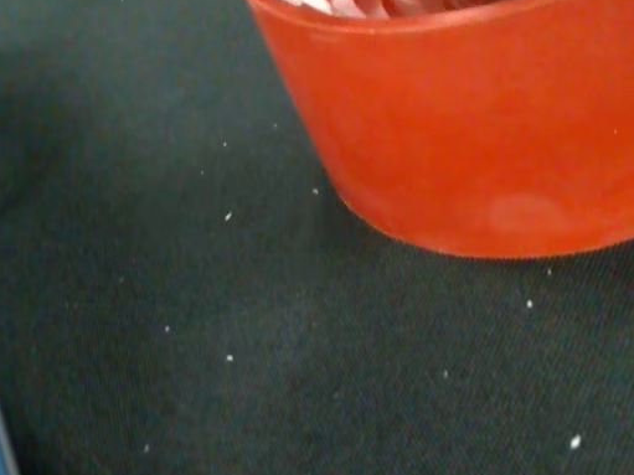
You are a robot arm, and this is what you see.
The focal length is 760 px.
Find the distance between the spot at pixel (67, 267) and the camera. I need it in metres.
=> 0.170
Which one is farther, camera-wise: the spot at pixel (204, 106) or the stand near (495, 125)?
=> spot at pixel (204, 106)
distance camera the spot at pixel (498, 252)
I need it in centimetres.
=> 13.2
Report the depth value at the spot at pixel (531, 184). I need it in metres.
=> 0.118
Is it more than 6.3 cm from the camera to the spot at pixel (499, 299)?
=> yes
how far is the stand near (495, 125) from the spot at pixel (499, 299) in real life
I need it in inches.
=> 1.3
